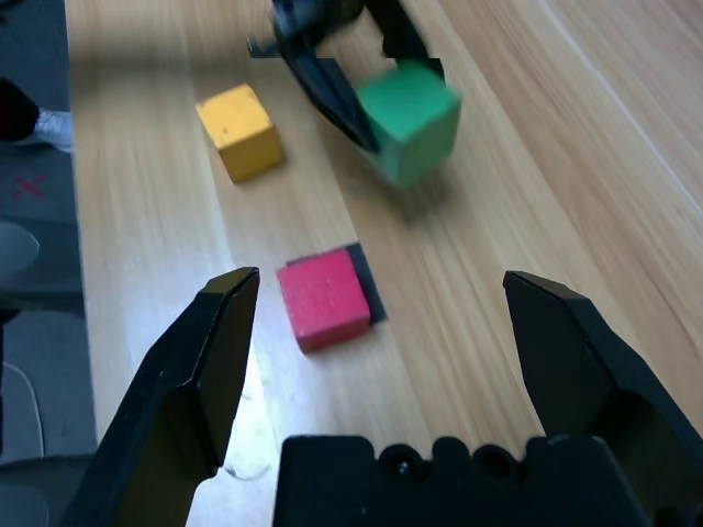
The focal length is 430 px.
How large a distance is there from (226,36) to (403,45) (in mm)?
195

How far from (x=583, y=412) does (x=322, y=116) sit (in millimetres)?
289

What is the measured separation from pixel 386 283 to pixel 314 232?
0.194ft

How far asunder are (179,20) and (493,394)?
0.390 m

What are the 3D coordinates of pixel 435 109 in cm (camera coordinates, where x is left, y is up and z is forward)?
(-4.6, 7.9, 22.3)

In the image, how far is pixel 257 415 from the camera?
23.9 centimetres

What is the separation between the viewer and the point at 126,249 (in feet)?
0.925

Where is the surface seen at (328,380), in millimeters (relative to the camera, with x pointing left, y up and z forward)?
(10, -67, 246)

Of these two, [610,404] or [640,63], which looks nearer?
[610,404]

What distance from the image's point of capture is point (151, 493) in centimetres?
6.9

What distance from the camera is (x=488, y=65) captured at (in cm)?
35.1

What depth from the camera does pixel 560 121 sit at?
324 millimetres

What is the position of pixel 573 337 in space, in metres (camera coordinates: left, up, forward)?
(-0.048, -0.016, 0.091)

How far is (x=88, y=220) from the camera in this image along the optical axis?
292mm

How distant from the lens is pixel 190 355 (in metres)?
0.085

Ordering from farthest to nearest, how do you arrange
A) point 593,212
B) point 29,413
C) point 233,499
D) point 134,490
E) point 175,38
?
point 29,413 → point 175,38 → point 593,212 → point 233,499 → point 134,490

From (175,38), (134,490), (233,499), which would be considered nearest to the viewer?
(134,490)

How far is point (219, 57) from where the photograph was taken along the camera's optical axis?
356mm

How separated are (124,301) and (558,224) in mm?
282

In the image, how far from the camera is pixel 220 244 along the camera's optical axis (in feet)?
0.931

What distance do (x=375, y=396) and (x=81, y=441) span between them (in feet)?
3.253

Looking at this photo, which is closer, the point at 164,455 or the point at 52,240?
the point at 164,455

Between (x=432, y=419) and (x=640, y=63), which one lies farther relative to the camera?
(x=640, y=63)
